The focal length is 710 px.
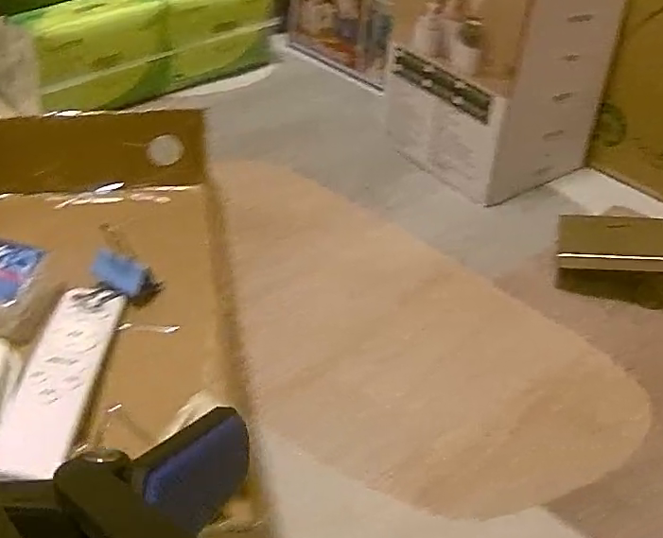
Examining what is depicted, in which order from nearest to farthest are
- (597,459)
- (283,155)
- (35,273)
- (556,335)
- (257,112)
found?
1. (597,459)
2. (35,273)
3. (556,335)
4. (283,155)
5. (257,112)

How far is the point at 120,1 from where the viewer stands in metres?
0.593

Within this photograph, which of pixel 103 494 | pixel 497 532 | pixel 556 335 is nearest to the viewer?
pixel 103 494

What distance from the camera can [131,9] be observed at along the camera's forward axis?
58.4cm

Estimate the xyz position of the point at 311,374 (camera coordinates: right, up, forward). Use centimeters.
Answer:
(-1.2, -5.9, 39.3)

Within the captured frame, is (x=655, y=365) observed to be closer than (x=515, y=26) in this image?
Yes

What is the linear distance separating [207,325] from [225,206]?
0.129m

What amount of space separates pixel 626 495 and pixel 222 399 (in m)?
0.218

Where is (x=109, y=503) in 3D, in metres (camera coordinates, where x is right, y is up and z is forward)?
(-0.031, -0.031, 0.088)

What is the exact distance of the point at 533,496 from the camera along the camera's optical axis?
0.331m

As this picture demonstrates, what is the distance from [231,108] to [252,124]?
38mm

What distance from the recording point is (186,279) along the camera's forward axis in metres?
0.445

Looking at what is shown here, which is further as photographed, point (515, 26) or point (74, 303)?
point (515, 26)

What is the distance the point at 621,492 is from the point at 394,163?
1.116 ft

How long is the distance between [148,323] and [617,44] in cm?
43.0

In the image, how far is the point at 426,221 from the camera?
51.9 centimetres

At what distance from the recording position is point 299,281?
17.96 inches

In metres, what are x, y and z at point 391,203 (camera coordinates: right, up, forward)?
(0.045, 0.050, 0.535)

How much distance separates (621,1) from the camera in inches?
19.83

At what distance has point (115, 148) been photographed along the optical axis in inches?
19.71

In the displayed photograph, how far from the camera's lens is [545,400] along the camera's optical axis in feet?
1.255

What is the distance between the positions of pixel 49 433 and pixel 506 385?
0.250 metres

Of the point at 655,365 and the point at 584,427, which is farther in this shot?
the point at 655,365
